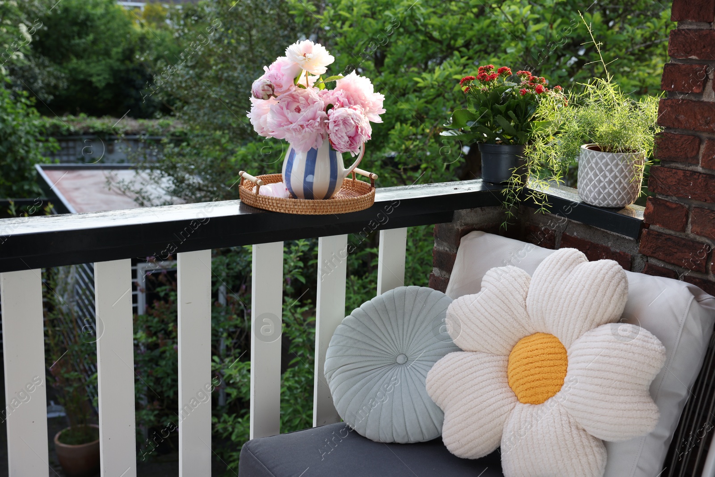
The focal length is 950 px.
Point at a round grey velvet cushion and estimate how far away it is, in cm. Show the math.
Position in the image: (389, 365)
Opposite edges: (375, 440), (405, 287)
Size in the image = √((405 − 375)² + (440 − 287)²) = 156 px
Real size ≈ 42.3 cm
Depth = focal length × real size ÷ size in the image = 950 × 42.3 ÷ 156 = 257.6 cm
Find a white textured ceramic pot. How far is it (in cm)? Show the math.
Position in the image: (609, 176)
Opposite edges: (578, 171), (640, 182)
Size in the image = √((640 − 578)² + (182 − 171)²) = 63 px
Real size ≈ 17.3 cm
Depth = focal length × real size ÷ size in the image = 950 × 17.3 ÷ 63 = 260.9 cm
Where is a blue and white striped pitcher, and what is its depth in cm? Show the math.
Position in the image: (316, 171)
Opposite edges: (283, 179), (362, 158)
Size in the image = √((362 − 283)² + (179 − 158)²) = 82 px
Real size ≈ 21.6 cm
Depth = focal length × real size ÷ size in the image = 950 × 21.6 ÷ 82 = 250.2 cm
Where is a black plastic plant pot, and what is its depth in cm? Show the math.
Position in the image: (500, 161)
Opposite edges: (482, 170), (523, 149)
Size in the image = √((523 − 482)² + (170 − 149)²) = 46 px
Real size ≈ 14.3 cm
Depth = focal length × real size ÷ size in the image = 950 × 14.3 ÷ 46 = 295.3 cm
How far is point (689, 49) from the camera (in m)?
2.41
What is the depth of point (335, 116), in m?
2.42
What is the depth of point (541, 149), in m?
2.79
